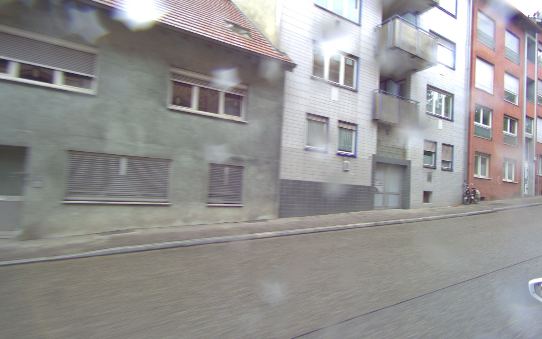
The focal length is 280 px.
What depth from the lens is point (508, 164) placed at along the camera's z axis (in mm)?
19181

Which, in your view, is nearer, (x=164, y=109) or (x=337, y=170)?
(x=164, y=109)

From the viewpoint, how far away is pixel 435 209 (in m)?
12.6

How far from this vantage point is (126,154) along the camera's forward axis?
24.5 feet

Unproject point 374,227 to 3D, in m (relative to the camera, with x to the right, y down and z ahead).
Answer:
(3.12, 1.66, 8.57)

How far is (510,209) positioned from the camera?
13652 mm

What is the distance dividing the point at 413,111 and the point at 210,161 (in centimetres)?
1014

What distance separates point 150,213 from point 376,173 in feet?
31.5

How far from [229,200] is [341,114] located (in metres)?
5.72

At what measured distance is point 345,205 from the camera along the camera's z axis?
1137 centimetres

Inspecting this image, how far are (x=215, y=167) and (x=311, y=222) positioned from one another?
345cm

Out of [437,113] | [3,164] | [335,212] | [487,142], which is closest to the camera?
[3,164]

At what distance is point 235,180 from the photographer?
29.9ft

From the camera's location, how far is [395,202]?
13.4 m

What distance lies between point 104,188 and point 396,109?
11.8 m

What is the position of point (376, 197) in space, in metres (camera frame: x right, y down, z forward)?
(4.77, 1.14, 12.79)

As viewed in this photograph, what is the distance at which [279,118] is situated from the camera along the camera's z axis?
979 cm

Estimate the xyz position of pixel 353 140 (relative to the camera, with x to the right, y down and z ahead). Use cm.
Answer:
(340, -124, 1173)

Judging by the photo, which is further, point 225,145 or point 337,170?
point 337,170

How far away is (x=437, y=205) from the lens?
1410 cm

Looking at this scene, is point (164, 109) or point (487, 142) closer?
point (164, 109)

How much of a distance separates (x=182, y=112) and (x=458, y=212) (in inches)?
474

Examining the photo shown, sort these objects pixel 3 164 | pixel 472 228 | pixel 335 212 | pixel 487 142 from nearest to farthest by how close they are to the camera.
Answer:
pixel 3 164 → pixel 472 228 → pixel 335 212 → pixel 487 142
